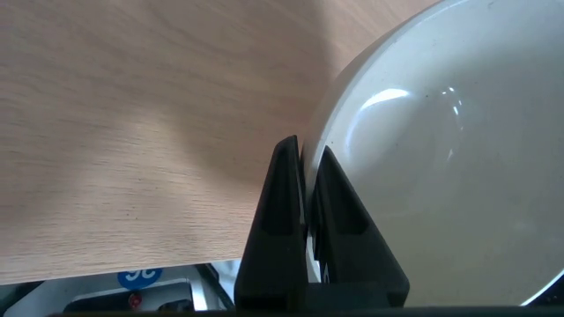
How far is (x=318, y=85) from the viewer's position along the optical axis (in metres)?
0.17

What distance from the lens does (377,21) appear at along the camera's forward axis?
218 mm
